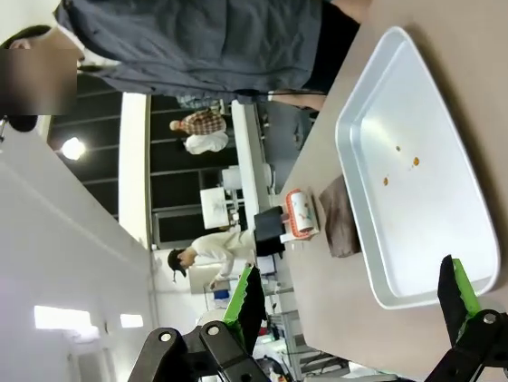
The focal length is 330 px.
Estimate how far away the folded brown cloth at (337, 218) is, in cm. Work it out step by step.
Physical span ≈ 16.4 cm
Endpoints: (329, 184), (347, 256)
Span in the image = √((347 - 329)² + (256 - 184)²) = 74 px
Distance = focal length × physical span / span in the image = 330 × 16.4 / 74 = 73.1 cm
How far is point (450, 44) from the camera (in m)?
0.322
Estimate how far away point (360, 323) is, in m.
0.641
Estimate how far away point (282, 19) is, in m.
0.617
